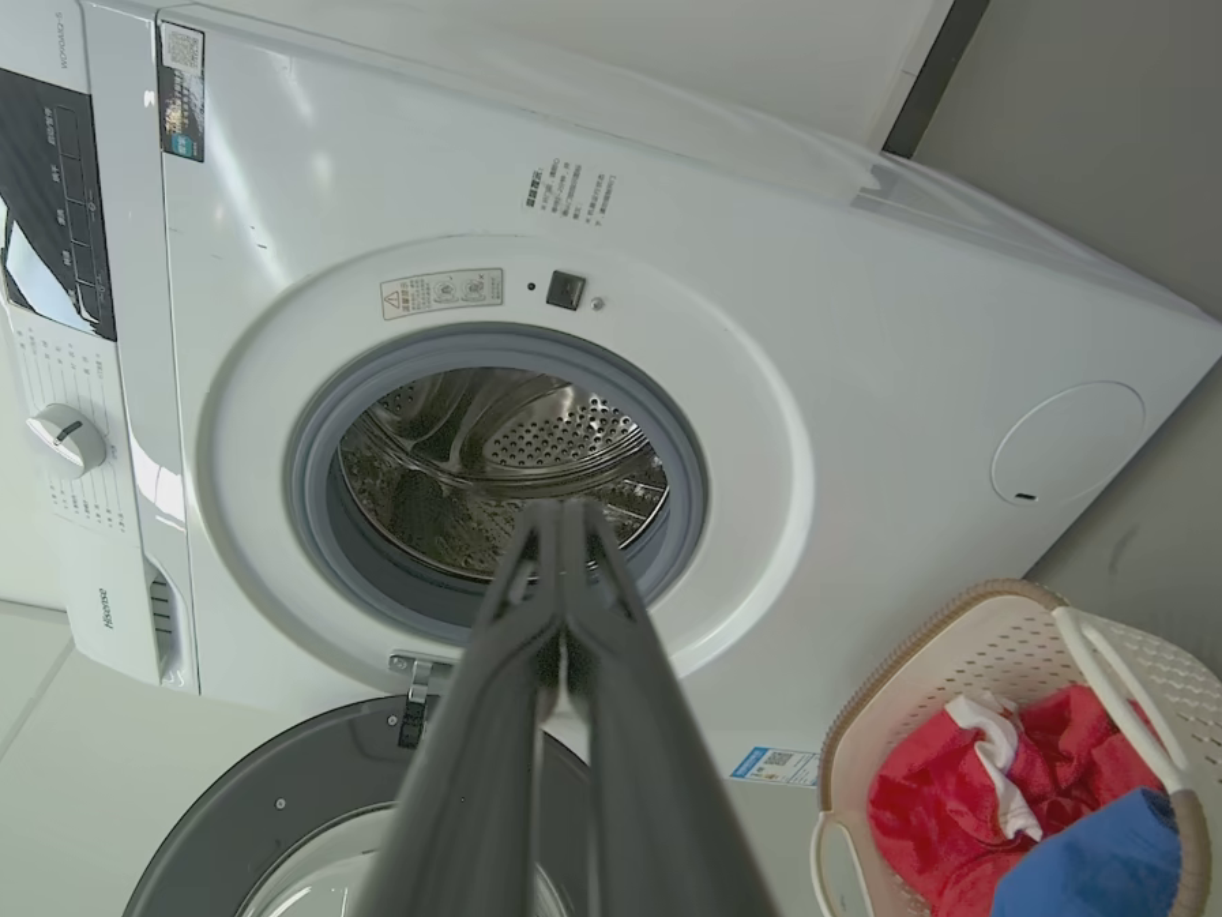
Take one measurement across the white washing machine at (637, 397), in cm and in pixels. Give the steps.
Physical size ≈ 83.5 cm
Edge pixels: (18, 361), (1156, 428)
Apparent size = √((1156 − 18)² + (428 − 361)²) = 1140 px
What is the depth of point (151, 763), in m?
1.203
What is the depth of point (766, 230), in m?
0.395
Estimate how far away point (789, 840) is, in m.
0.886
